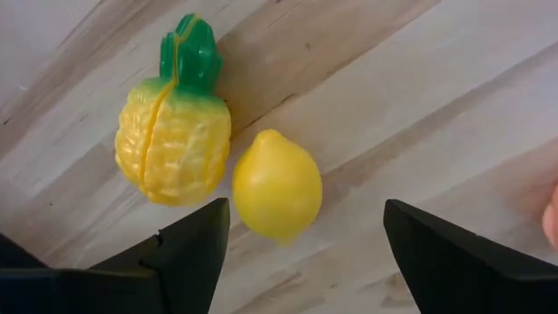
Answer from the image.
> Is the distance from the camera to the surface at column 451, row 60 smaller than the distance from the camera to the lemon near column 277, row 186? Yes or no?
No.
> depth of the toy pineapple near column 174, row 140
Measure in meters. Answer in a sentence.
The range from the camera to the toy pineapple near column 174, row 140 is 0.132m.
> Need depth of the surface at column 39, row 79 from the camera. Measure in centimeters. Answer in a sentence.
In camera coordinates, the surface at column 39, row 79 has a depth of 17.3cm.
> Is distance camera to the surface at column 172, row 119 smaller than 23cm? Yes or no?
Yes.
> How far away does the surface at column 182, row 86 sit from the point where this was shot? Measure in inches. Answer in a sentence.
The surface at column 182, row 86 has a depth from the camera of 5.4in.
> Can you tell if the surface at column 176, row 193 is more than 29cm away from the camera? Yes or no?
No.
